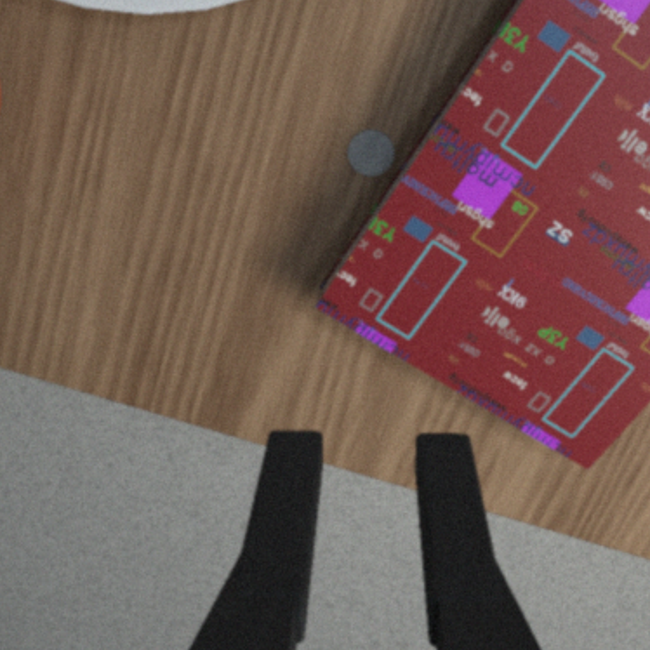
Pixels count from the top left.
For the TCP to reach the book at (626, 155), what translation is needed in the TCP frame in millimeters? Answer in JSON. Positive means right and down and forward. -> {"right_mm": 96, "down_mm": -17, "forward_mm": 172}
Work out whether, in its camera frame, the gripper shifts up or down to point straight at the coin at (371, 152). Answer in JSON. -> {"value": "up"}
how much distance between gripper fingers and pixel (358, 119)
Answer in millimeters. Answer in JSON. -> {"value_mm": 198}
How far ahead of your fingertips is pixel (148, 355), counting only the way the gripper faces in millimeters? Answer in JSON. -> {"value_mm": 196}
